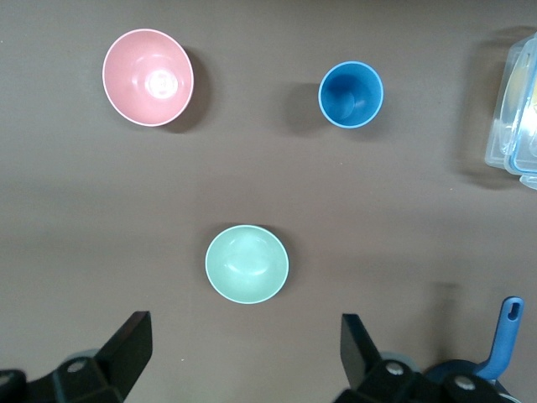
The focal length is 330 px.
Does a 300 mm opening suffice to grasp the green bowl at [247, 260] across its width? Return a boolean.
true

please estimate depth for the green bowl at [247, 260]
57.7 cm

